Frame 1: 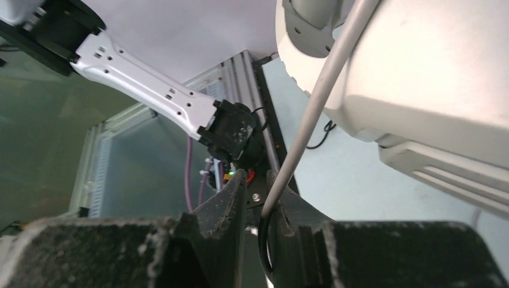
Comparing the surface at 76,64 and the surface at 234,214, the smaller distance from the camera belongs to the surface at 234,214.
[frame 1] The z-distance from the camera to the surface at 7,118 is 100.5 centimetres.
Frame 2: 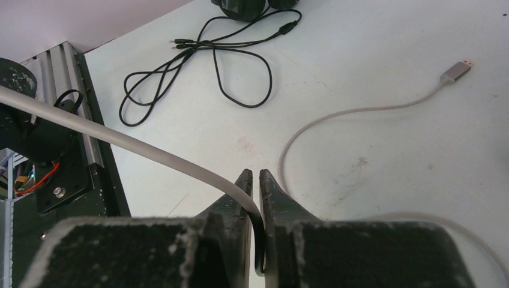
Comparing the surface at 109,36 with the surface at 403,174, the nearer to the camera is the surface at 403,174.
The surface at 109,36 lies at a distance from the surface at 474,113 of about 70.6 centimetres.
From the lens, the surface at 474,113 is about 30.6 centimetres away.
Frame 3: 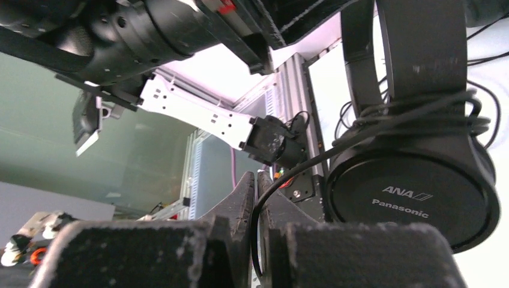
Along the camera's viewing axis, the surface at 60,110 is 116.8 centimetres out.
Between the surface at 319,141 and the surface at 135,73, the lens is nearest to the surface at 135,73.
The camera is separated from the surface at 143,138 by 143.3 centimetres.
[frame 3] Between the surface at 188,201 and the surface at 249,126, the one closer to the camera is the surface at 249,126.
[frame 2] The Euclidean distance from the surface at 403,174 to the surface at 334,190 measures 7.7 centimetres.
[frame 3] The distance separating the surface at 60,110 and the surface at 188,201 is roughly 81.0 centimetres.
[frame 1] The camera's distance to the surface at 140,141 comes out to 69.3 centimetres.
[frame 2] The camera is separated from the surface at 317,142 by 32.3 centimetres.
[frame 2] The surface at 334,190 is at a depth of 28.8 centimetres.
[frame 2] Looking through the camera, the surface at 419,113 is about 32.0 centimetres away.
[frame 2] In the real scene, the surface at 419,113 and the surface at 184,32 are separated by 43.0 centimetres, point to point.
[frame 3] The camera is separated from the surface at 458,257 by 30.8 centimetres.
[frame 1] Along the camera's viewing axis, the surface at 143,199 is 58.8 centimetres out.
